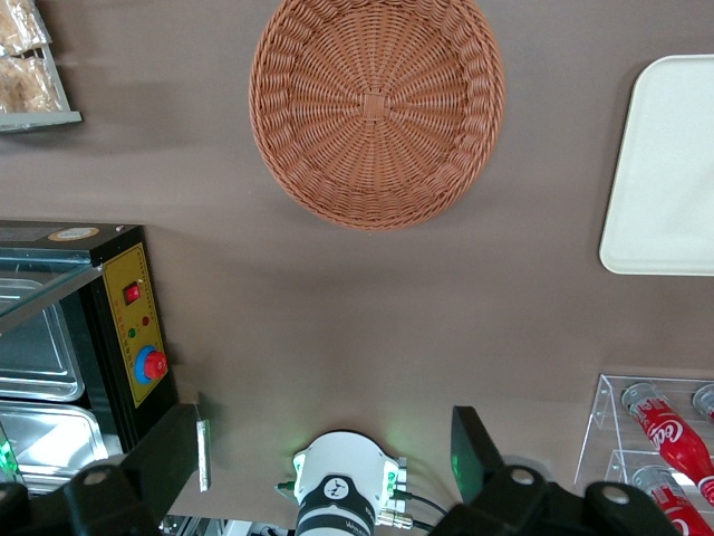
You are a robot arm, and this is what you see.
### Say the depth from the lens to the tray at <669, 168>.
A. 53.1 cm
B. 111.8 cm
A

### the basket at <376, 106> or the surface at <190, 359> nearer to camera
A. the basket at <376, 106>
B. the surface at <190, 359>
A

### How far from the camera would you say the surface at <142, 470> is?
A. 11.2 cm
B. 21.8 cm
A

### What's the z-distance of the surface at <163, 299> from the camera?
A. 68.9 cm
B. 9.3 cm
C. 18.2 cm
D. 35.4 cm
A

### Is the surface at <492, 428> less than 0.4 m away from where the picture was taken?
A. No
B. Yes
A

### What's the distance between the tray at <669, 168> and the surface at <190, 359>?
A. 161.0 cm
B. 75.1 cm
B

